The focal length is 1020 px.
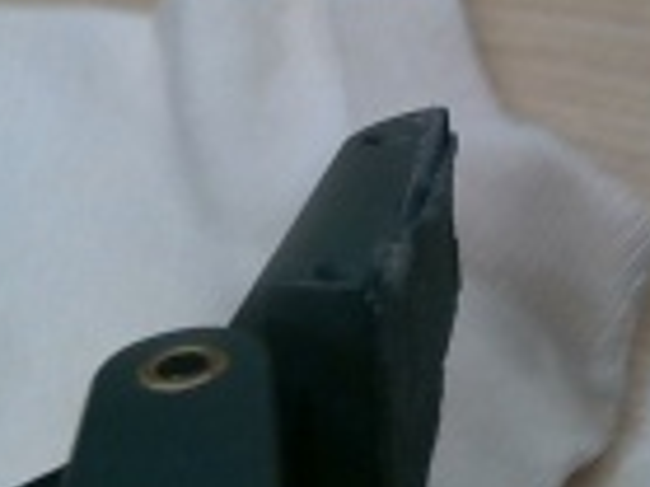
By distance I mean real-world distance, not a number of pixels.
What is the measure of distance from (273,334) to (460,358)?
5.2cm

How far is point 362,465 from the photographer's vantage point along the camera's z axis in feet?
0.24

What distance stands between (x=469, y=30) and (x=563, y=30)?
14 millimetres

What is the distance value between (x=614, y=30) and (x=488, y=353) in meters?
0.05

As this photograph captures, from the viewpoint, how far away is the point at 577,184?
121 millimetres

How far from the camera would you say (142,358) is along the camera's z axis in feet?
0.24

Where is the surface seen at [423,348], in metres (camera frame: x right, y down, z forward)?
(0.008, 0.008, 0.082)

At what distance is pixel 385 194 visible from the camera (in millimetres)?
83

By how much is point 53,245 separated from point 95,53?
0.03 m

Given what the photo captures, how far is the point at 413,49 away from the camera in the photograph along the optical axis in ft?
0.47

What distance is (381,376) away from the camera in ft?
0.23

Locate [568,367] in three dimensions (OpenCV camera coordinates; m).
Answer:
(0.027, 0.014, 0.115)

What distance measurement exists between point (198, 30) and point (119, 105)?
0.052 feet

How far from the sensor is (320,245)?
7.6 cm

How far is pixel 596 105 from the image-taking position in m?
0.13

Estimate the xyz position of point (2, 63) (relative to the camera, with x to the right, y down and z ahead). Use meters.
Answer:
(-0.048, -0.028, 0.172)

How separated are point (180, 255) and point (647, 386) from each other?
64 millimetres

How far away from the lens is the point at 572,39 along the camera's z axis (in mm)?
134
